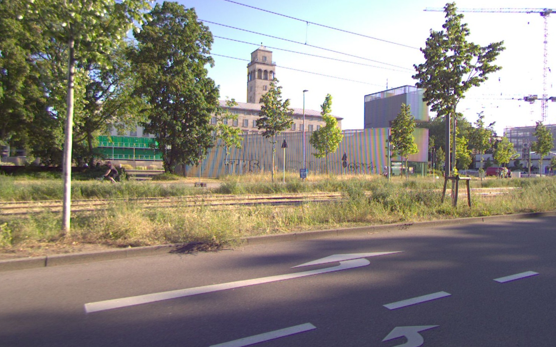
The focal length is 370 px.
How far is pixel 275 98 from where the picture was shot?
20740 mm

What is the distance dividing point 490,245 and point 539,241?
1.39m

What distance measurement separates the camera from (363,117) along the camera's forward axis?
6293 cm

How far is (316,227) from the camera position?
731 centimetres

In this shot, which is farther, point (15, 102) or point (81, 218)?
point (15, 102)

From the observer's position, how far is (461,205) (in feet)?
36.4

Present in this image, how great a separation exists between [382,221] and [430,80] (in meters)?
5.52

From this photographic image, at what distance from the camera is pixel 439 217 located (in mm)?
9183

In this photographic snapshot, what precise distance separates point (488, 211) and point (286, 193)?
754 centimetres

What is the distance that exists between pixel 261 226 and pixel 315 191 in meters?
10.1

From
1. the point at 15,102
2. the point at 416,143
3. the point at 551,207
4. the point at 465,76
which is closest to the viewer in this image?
the point at 465,76

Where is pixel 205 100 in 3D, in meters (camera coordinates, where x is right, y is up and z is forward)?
(-6.88, 6.60, 34.69)

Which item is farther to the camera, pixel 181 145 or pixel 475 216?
pixel 181 145

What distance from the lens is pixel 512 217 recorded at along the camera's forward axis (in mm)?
10280

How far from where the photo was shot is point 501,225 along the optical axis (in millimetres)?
8951

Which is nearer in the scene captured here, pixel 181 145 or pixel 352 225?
pixel 352 225

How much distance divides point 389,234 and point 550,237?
336 centimetres

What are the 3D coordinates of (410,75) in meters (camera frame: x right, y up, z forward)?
(4.18, 3.00, 11.69)

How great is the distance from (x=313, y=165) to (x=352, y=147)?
6.69 m

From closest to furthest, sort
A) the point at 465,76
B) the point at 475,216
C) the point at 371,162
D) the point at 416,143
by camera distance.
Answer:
the point at 475,216, the point at 465,76, the point at 371,162, the point at 416,143

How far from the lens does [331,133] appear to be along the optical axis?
4061 centimetres

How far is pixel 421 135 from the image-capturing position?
186 ft

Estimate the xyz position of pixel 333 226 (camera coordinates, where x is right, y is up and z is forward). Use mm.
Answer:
(1112, -1014, 7474)
